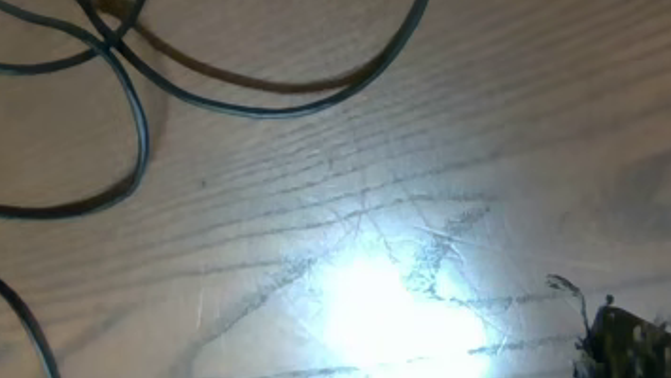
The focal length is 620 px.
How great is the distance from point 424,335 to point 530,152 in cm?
9.9

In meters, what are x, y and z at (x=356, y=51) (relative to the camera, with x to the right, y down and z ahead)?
(0.008, -0.059, 0.263)

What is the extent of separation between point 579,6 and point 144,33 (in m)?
0.184

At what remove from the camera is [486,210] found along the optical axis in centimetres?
27.7

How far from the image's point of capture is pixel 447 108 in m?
0.266

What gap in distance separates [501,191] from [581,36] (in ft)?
0.229

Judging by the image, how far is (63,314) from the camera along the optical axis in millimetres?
327

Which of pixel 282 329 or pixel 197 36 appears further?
pixel 282 329

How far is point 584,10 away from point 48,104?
24.5 centimetres

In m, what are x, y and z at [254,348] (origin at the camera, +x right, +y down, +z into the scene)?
(-0.042, 0.082, 0.316)

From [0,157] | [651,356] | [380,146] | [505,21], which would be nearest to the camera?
[651,356]

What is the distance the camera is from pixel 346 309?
0.301 meters

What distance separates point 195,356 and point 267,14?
0.181 m

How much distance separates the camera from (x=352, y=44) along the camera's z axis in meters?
0.262

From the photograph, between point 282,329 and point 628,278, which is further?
point 282,329

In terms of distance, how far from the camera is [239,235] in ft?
0.976

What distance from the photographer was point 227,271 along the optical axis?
0.999ft

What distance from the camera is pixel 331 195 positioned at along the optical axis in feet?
0.933

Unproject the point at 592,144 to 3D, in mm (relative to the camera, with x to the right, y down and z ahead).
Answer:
(103, -18, 263)

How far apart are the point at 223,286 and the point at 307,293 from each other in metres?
0.042

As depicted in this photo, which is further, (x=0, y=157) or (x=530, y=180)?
(x=0, y=157)

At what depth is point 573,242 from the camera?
0.276 meters

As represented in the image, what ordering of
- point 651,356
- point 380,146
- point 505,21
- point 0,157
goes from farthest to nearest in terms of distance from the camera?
point 0,157
point 380,146
point 505,21
point 651,356
